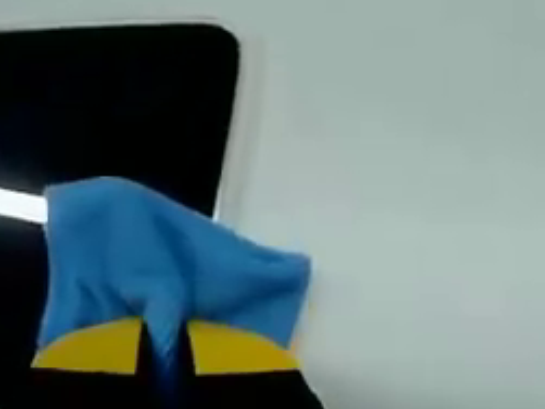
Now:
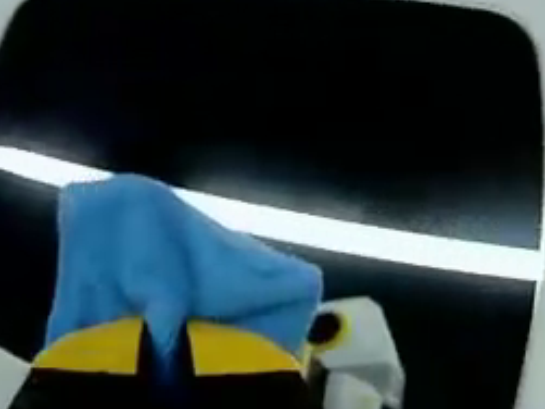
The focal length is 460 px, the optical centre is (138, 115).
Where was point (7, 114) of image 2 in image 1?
out of view
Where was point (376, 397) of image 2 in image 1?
hidden
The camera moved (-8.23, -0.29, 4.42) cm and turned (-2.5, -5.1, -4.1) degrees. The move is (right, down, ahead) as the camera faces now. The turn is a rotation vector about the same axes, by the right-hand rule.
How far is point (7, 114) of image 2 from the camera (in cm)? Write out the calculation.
In image 1: out of view, so can't triangulate
Estimated depth ≈ 19.4 cm
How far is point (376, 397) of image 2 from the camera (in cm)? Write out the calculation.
In image 1: hidden, so can't triangulate
Estimated depth ≈ 9.7 cm
